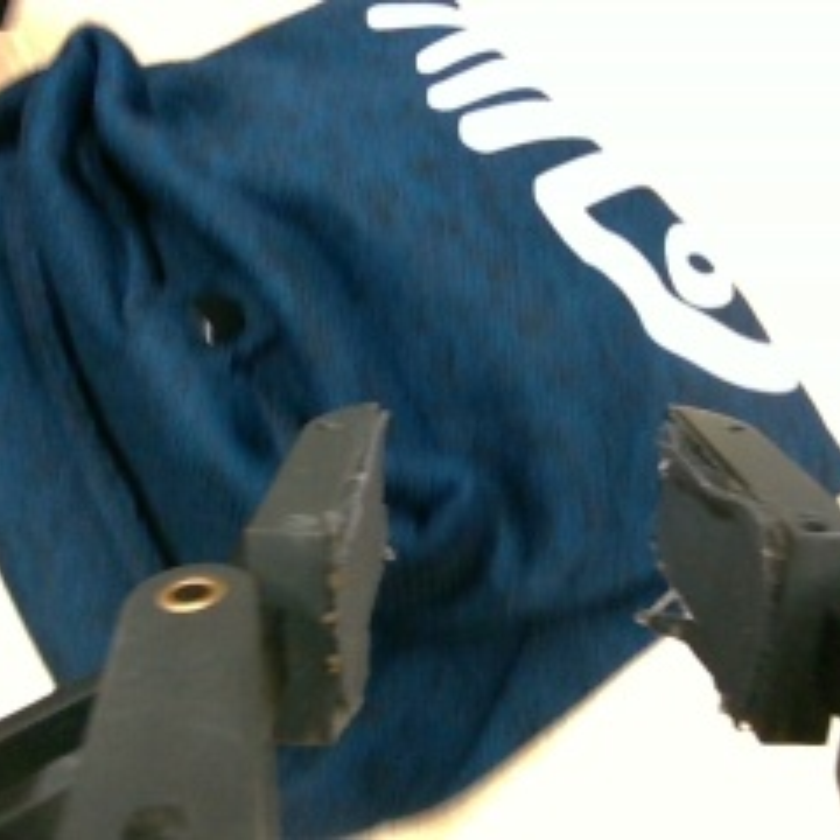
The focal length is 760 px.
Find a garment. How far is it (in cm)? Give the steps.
Pixel: (316, 197)
Edge pixels: (63, 49), (569, 706)
Size in the image = sqrt((569 - 63)**2 + (706 - 49)**2) = 829 px
Physical size ~ 19.1 cm
Distance = focal length * physical size / size in the image = 760 * 19.1 / 829 = 17.5 cm
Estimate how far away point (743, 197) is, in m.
0.24
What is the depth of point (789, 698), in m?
0.07
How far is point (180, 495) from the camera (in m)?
0.17
